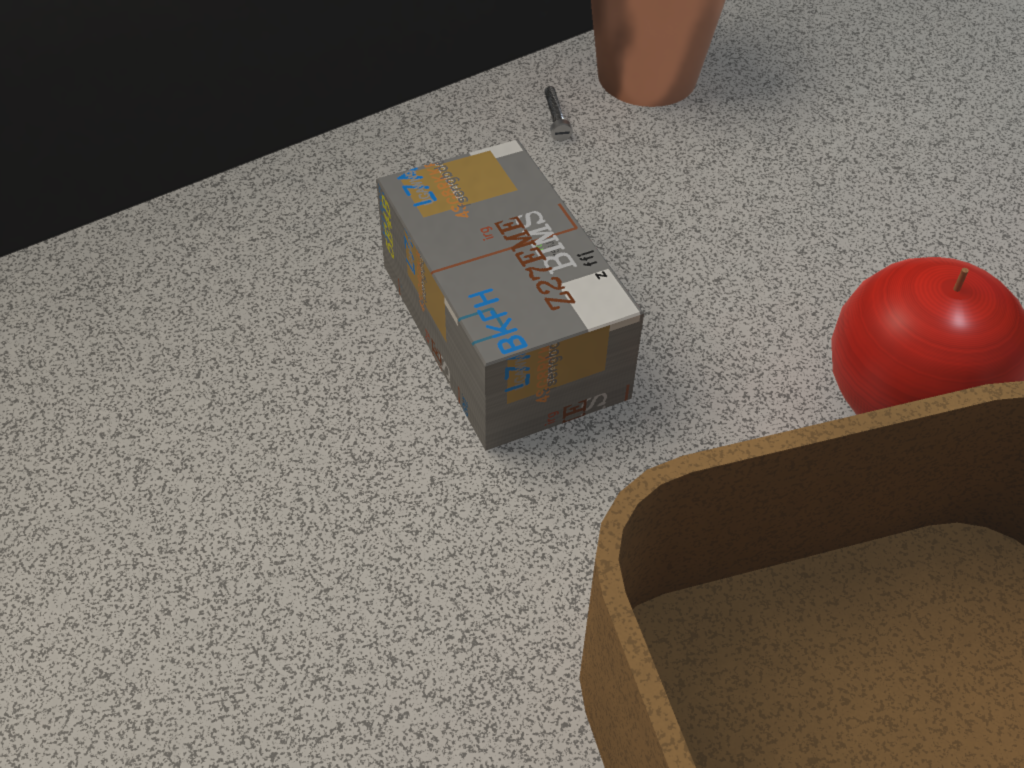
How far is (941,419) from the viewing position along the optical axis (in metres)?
0.391

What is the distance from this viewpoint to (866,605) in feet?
1.405

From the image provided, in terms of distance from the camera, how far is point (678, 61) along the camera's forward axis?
0.599 meters

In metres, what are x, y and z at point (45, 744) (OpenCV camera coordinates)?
(-0.158, 0.122, 0.393)

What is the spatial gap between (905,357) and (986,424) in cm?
4.3

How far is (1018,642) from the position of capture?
0.419m

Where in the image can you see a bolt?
[559, 123]

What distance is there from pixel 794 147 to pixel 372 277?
0.765ft

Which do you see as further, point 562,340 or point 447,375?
point 447,375

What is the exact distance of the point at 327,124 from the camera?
2.537ft

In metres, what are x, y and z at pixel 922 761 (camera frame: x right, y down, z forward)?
(0.138, 0.127, 0.391)

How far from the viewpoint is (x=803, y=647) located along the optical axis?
41.7 cm

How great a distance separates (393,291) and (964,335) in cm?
24.5

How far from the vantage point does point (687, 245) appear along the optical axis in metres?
0.555

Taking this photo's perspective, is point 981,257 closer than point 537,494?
No

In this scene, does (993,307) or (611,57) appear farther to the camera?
(611,57)

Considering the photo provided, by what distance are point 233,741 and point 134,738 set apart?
34 mm

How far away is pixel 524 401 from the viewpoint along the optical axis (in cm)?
46.0
